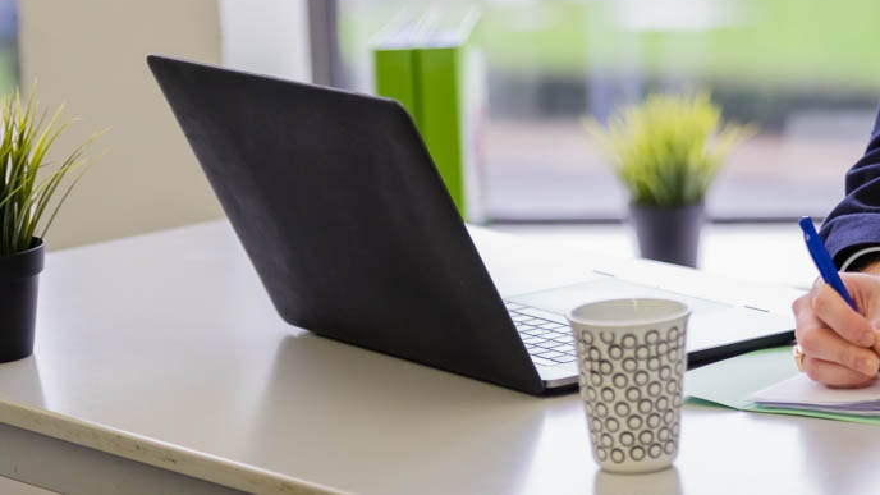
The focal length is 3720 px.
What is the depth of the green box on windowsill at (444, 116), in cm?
353.0
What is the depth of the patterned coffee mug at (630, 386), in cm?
238.1
